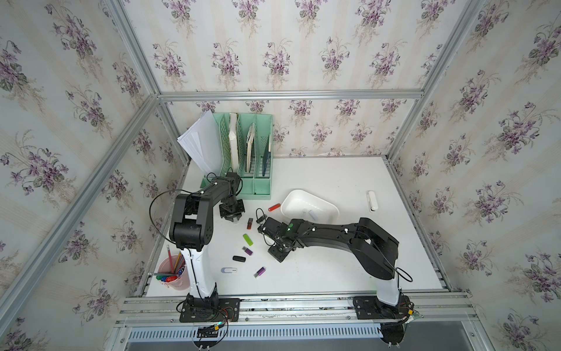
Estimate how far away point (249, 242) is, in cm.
90.6
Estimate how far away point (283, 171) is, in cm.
118.3
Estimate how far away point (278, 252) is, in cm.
77.8
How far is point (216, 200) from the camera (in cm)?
65.1
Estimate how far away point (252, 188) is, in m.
1.018
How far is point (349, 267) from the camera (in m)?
0.845
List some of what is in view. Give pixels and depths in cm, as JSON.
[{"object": "white blue usb flash drive", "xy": [312, 213], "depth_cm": 99.4}, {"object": "white paper stack", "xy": [208, 151], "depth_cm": 99.2}, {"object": "silver white swivel usb drive", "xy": [232, 270], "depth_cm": 83.1}, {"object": "green desk file organizer", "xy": [245, 150], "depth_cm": 102.8}, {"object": "beige notebook in organizer", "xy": [249, 150], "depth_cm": 103.2}, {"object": "black usb flash drive", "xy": [242, 259], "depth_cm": 86.2}]
